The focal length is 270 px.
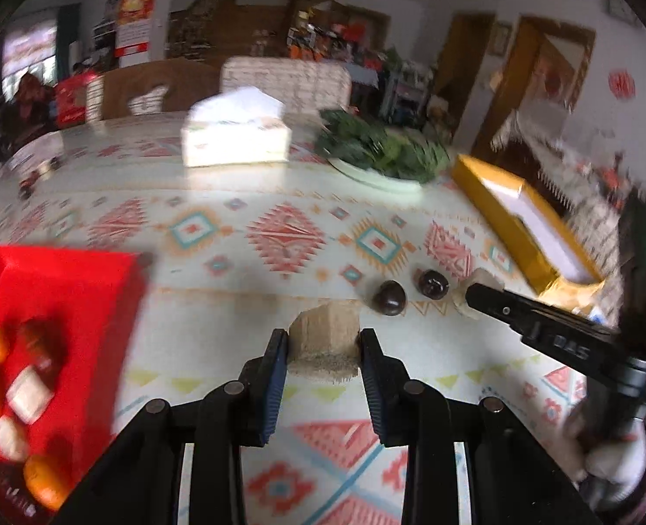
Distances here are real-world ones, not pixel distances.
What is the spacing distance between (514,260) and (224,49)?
3767 mm

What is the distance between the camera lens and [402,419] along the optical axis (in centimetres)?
6.6

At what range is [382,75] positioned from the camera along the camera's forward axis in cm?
313.4

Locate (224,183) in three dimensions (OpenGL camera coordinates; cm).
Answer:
(-11.8, 9.5, -29.6)

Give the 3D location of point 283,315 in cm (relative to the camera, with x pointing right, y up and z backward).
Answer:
(-2.8, -3.8, -19.0)

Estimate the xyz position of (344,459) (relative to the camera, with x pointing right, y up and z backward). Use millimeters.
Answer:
(13, -116, -126)

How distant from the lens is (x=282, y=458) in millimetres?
121

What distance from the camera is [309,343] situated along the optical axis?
3.96 inches

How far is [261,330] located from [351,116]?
1.170 ft

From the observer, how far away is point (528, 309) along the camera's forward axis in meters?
0.120

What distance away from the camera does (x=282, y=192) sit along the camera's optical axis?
0.301 m

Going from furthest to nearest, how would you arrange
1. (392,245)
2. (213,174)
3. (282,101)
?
(282,101) → (213,174) → (392,245)

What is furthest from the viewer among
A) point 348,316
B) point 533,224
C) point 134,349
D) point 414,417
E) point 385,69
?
point 385,69

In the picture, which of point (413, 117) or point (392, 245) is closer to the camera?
point (392, 245)

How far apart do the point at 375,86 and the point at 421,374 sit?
2923 millimetres

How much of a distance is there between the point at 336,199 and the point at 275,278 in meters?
0.142

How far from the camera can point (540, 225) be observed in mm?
424

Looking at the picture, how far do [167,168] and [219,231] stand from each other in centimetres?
16.5

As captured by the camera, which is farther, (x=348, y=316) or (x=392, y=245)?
(x=392, y=245)

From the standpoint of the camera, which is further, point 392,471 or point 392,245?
point 392,245

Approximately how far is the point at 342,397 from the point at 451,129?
343.6 cm

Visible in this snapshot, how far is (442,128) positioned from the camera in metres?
2.802

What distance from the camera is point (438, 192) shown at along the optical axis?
0.392 metres
